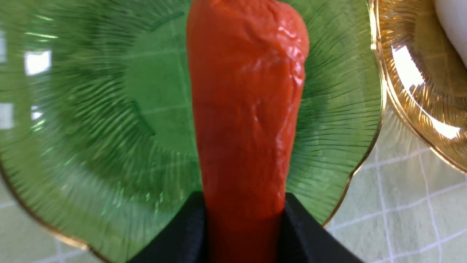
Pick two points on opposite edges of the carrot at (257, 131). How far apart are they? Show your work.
Actual size: about 2.7 cm
Edge pixels: (195, 131), (295, 131)
Size in pixels = 295 - 195 = 100 px
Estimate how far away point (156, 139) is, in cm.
22.6
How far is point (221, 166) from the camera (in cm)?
8.6
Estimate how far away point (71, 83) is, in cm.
20.8
